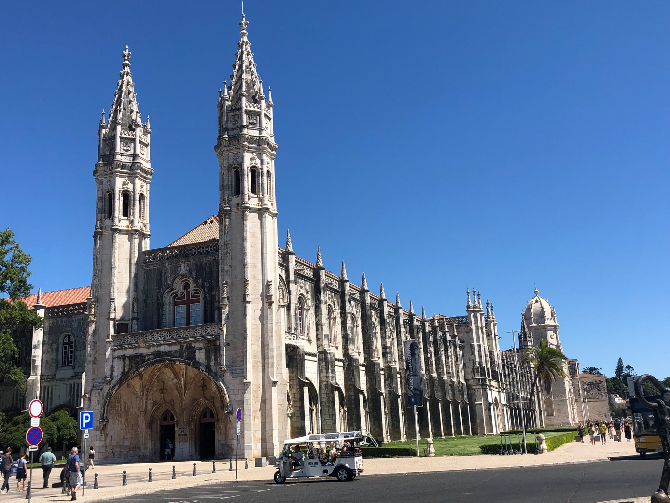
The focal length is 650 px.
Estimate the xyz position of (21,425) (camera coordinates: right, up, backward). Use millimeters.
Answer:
(-20509, -11357, -42625)

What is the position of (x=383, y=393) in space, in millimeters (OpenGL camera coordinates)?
(3736, -11051, -50562)

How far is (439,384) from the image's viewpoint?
67250 millimetres

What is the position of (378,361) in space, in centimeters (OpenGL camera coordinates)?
(343, -878, -5191)

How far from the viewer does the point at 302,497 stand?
19.3 m

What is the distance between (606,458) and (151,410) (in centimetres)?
2555

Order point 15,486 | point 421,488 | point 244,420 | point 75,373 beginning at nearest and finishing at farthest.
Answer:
1. point 421,488
2. point 15,486
3. point 244,420
4. point 75,373

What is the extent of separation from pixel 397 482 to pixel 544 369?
43.2 m

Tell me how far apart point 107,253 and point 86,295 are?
39.6 feet

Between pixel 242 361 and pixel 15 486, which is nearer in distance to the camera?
pixel 15 486

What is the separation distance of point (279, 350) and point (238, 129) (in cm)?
1431

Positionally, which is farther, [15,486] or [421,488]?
[15,486]

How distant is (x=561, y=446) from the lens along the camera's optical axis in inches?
1706

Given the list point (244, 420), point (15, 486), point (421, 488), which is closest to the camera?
point (421, 488)

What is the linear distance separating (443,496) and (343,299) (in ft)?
106

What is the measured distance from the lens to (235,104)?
42.3 meters

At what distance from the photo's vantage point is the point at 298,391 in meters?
41.0

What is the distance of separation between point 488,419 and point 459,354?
7967mm

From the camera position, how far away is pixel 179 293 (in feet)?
137

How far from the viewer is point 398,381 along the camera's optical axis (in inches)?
2185

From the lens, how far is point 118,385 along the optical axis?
38.2m

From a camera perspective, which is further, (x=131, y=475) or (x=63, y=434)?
(x=63, y=434)

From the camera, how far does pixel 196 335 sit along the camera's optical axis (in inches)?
1492
